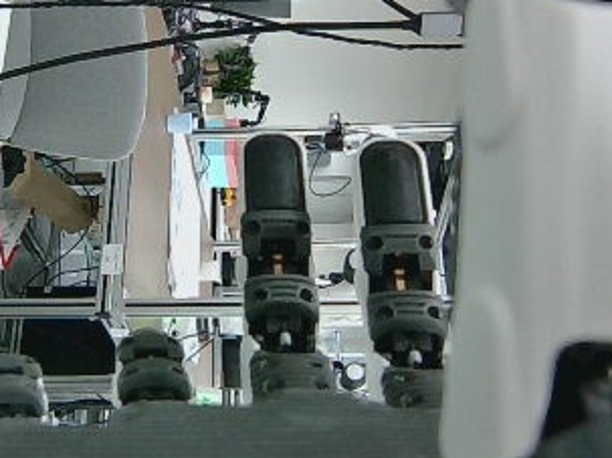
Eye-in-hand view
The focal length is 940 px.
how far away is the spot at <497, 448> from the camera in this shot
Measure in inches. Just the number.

4.0

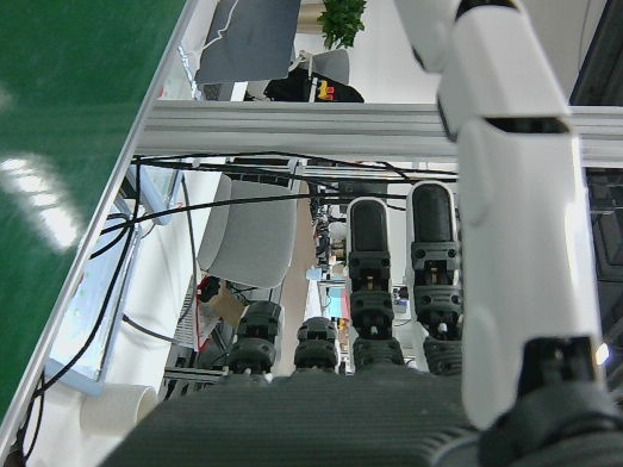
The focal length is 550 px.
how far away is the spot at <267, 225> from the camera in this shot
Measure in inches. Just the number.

72.2

